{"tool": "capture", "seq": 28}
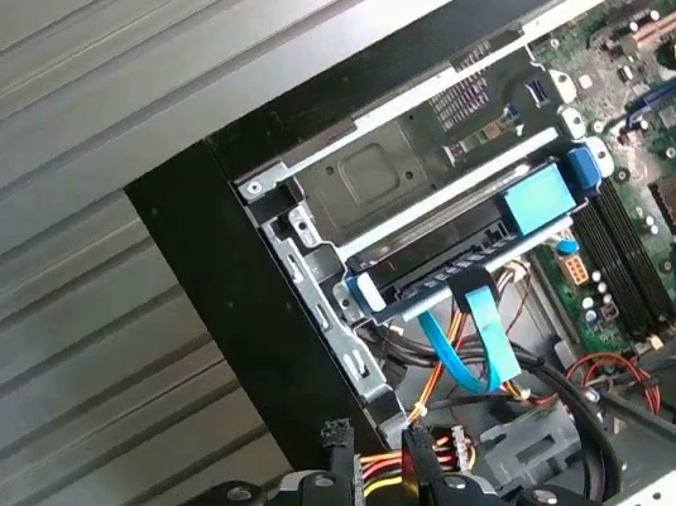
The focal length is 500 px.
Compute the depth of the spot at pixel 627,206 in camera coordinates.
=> 14.1 inches
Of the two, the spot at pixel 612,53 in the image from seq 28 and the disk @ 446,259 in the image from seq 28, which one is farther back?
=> The spot at pixel 612,53 in the image from seq 28
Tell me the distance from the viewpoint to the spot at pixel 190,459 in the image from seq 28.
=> 14.3 inches
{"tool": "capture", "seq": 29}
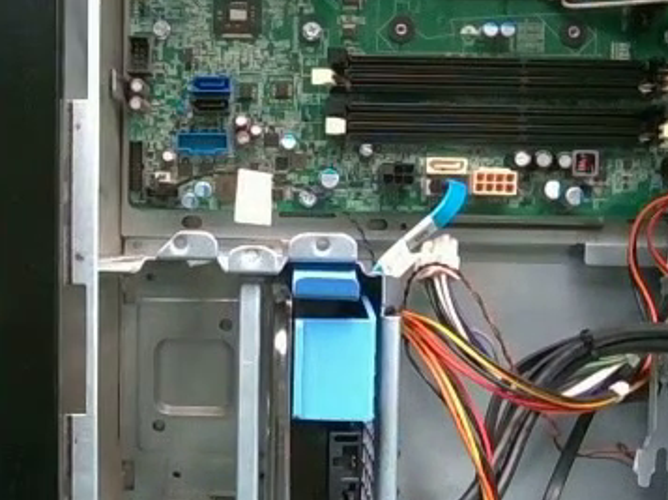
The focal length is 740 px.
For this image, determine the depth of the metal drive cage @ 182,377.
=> 13.5 inches
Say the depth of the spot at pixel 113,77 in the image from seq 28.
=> 13.7 inches
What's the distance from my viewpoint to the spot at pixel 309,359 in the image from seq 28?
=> 7.5 inches
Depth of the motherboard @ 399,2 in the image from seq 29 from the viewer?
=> 13.1 inches
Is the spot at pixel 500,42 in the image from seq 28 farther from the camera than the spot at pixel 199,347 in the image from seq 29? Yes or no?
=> No
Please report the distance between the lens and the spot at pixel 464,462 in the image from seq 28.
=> 7.8 inches
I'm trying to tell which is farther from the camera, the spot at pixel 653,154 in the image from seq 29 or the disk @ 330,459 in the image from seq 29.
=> The spot at pixel 653,154 in the image from seq 29
